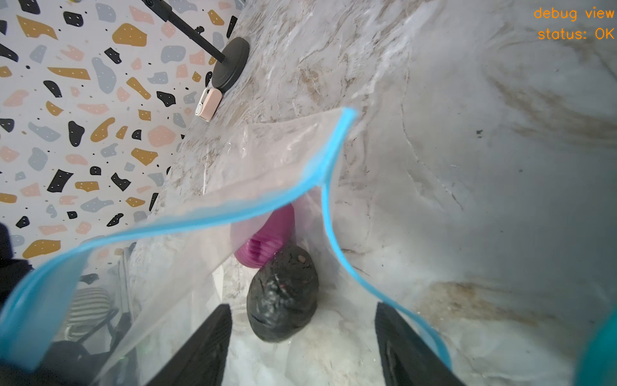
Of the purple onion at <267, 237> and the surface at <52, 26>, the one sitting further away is the surface at <52, 26>.
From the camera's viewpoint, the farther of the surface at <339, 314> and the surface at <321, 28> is the surface at <321, 28>.
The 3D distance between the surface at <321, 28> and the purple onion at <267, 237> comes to twenty-eight centimetres.
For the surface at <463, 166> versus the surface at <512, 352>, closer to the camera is the surface at <512, 352>.
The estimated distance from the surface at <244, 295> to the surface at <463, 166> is twenty-five centimetres.
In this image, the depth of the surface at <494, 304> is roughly thirteen centimetres.
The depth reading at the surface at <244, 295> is twenty-six centimetres.
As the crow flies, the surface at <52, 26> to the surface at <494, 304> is seventy-four centimetres.
